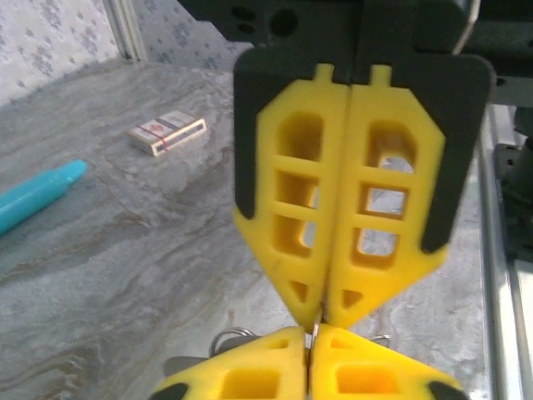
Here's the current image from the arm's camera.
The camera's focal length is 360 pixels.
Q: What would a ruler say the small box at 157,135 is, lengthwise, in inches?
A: 3.4 in
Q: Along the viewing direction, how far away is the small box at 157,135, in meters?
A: 0.471 m
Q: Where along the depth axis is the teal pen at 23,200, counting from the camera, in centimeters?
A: 36.8 cm
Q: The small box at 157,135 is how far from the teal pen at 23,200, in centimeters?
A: 16.7 cm
